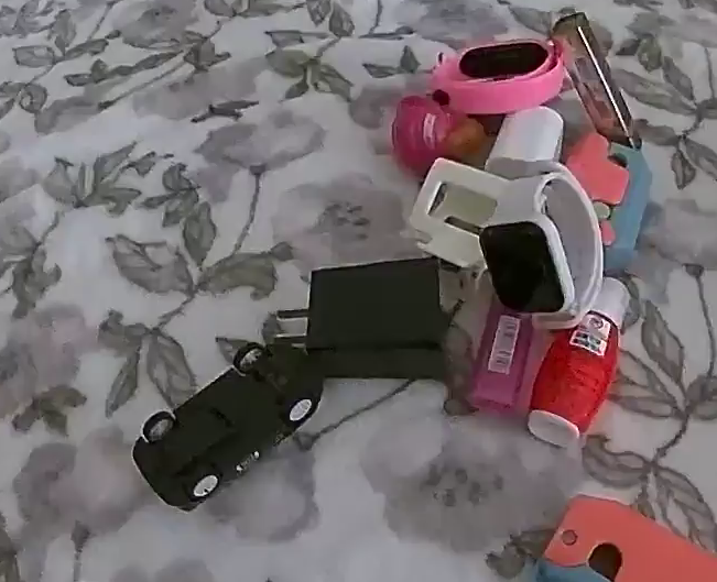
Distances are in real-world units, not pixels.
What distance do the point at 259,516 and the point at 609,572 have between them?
0.417 feet

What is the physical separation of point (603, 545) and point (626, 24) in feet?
1.128

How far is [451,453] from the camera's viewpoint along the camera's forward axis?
247 mm

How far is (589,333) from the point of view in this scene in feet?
0.824

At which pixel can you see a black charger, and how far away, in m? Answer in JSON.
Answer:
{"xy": [378, 317], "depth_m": 0.252}

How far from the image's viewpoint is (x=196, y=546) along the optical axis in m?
0.232

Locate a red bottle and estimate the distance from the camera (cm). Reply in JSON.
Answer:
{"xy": [575, 373], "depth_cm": 24.1}

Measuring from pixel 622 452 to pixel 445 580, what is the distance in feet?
0.278

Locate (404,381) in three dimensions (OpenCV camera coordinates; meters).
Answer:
(0.018, 0.036, 0.266)

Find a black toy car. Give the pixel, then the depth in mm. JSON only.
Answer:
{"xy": [229, 424], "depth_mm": 234}

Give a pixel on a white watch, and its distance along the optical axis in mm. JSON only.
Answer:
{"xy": [536, 254], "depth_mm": 241}

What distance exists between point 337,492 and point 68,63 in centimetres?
36.5

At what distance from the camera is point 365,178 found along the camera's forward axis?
1.092 ft

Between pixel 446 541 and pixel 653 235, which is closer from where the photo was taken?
pixel 446 541

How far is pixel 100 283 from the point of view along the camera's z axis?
1.013 ft

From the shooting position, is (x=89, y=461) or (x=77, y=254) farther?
(x=77, y=254)

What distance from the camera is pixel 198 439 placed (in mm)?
230

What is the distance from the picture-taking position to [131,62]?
1.376 ft

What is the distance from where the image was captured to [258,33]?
421mm

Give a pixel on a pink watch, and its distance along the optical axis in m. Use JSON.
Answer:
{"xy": [503, 69], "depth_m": 0.319}

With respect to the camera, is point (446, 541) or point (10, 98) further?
point (10, 98)

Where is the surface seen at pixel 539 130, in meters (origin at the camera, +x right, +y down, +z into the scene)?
(0.078, -0.073, 0.288)
